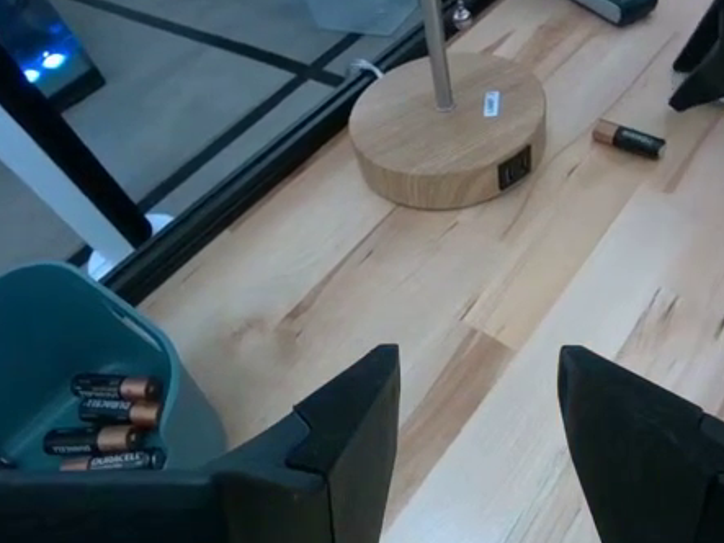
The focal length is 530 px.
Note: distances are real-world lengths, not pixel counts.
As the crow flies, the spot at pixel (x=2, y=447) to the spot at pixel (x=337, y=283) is 203 mm.
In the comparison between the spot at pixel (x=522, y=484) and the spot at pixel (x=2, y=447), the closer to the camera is the spot at pixel (x=522, y=484).
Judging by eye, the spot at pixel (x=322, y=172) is 408 mm from the camera.
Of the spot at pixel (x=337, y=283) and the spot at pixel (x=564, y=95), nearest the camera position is the spot at pixel (x=337, y=283).
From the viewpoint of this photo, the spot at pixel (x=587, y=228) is 315 mm away.
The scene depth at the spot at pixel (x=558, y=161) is 357 mm.
